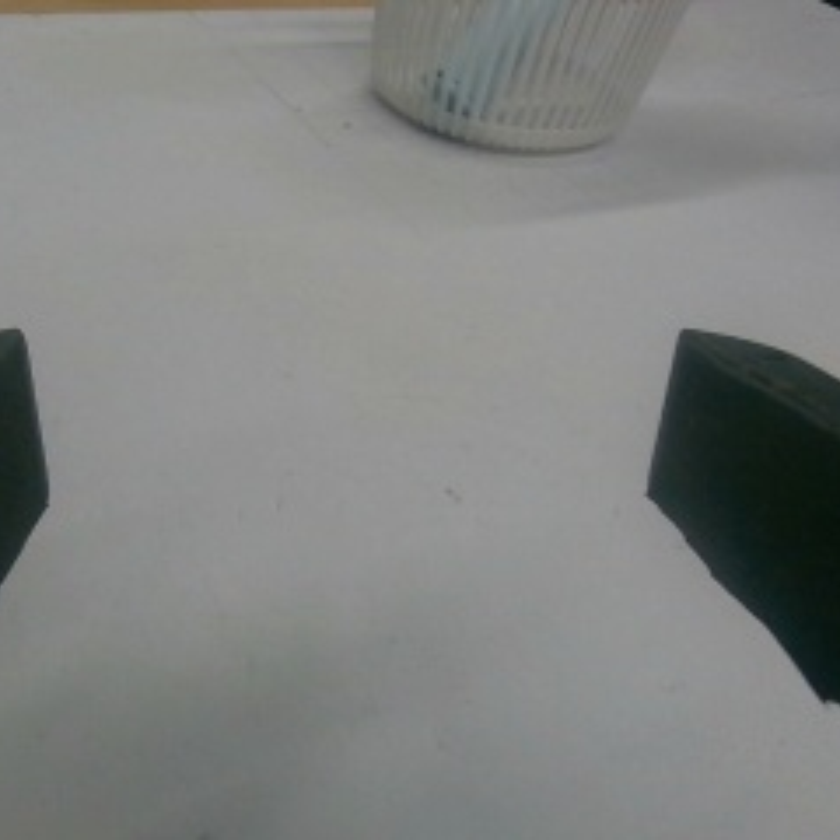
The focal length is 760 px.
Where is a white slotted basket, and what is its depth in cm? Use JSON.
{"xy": [523, 68], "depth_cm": 29.9}
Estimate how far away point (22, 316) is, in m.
0.210
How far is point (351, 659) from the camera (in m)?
0.152
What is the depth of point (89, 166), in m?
0.270
